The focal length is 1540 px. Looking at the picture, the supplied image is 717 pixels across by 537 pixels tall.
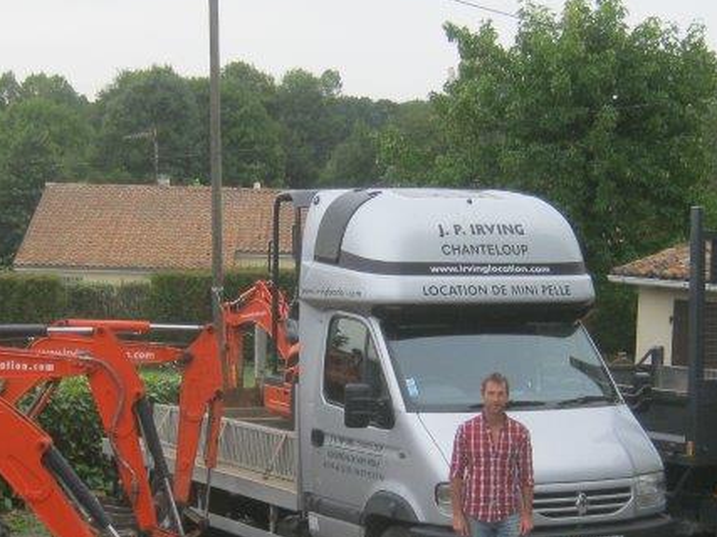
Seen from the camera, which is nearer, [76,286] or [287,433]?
[287,433]

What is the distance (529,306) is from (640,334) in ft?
53.4

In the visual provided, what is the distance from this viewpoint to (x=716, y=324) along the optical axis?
12734 mm

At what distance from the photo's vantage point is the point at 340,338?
11.9 m

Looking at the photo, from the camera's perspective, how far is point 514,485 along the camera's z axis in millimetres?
10083

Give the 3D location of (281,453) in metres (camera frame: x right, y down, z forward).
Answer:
(-0.63, 1.52, 12.57)

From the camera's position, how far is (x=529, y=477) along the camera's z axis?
33.1ft

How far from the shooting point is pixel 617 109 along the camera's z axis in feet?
97.7

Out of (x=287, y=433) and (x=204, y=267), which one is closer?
(x=287, y=433)

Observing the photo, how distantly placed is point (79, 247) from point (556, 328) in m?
47.8

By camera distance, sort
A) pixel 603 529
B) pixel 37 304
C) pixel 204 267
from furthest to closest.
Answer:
pixel 204 267 → pixel 37 304 → pixel 603 529

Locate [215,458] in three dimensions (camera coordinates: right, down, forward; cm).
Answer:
(-125, 167, 1341)

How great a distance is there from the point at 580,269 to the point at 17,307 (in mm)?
27847

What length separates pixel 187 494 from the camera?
43.7 ft

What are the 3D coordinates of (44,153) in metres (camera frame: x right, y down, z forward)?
(-15.73, -5.74, 77.13)

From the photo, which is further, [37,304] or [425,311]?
[37,304]

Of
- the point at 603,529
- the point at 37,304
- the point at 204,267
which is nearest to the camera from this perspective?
the point at 603,529

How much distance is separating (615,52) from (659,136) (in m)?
1.91

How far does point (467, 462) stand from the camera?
398 inches

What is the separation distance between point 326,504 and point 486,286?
6.82 feet

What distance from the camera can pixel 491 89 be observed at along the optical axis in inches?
1168

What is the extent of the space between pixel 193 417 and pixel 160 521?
150cm

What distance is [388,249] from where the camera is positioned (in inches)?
453
